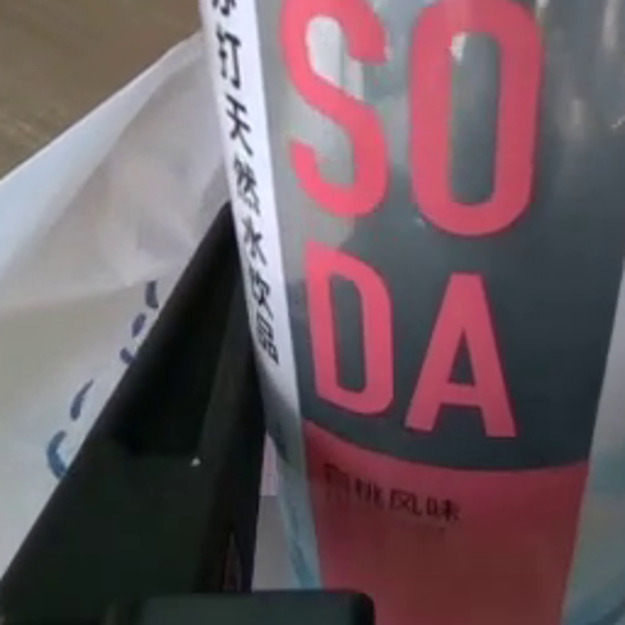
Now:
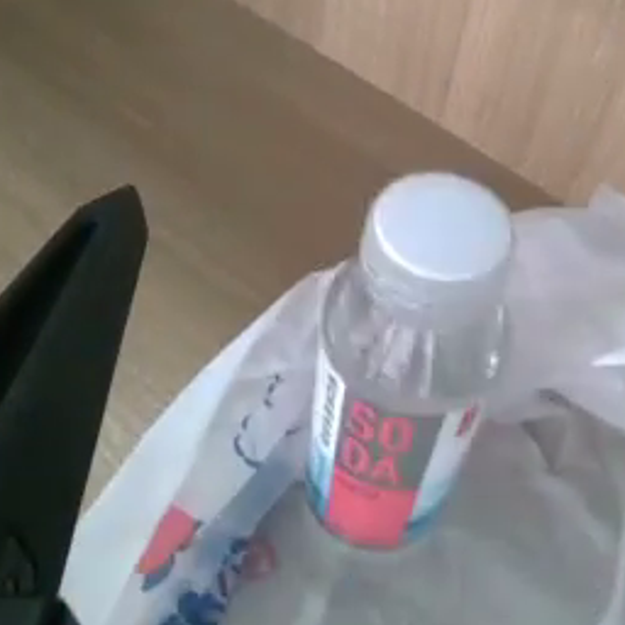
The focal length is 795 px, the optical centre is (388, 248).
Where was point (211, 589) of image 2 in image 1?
out of view
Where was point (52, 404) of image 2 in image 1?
on the gripper
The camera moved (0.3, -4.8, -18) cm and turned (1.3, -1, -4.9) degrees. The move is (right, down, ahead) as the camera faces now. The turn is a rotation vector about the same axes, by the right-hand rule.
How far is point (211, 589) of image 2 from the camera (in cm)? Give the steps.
Match in image 1: out of view, so can't triangulate
Estimated depth ≈ 30.7 cm
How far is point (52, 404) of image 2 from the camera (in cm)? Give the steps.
Match in image 1: it moves with the camera, so can't triangulate
Estimated depth ≈ 8.7 cm
